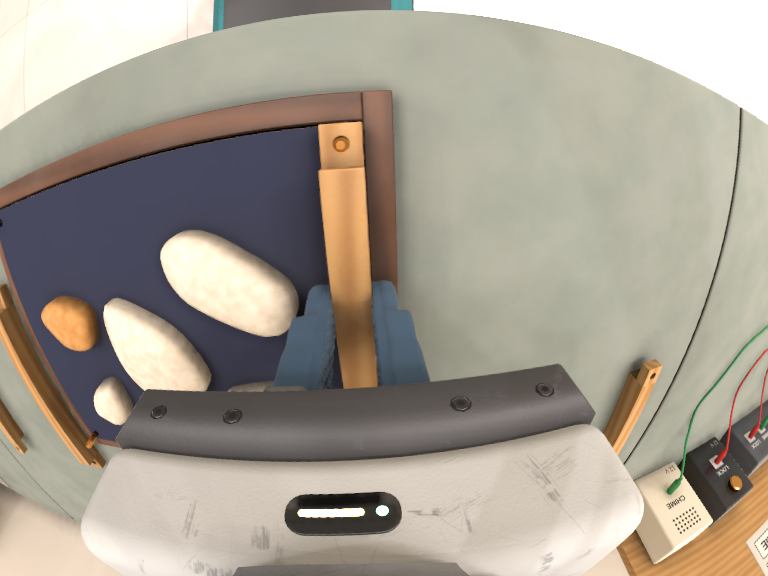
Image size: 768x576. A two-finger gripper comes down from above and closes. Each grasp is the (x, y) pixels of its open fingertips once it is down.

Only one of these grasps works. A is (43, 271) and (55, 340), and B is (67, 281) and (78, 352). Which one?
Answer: B

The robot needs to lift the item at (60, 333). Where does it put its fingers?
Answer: [[63, 277], [86, 359]]

